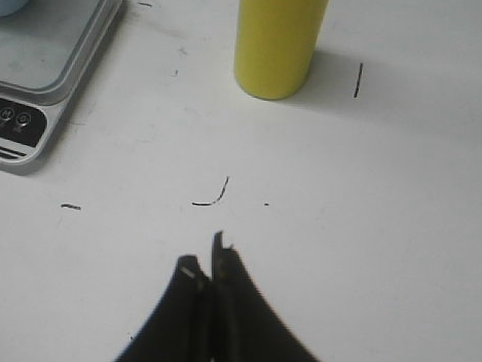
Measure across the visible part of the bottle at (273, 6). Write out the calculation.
True span ≈ 5.8 cm
Endpoints: (239, 4), (324, 11)
Span in pixels = √((324 − 239)² + (11 − 4)²) = 85 px
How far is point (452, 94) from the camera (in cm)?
43.4
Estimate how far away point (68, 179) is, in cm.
39.1
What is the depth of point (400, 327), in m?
0.339
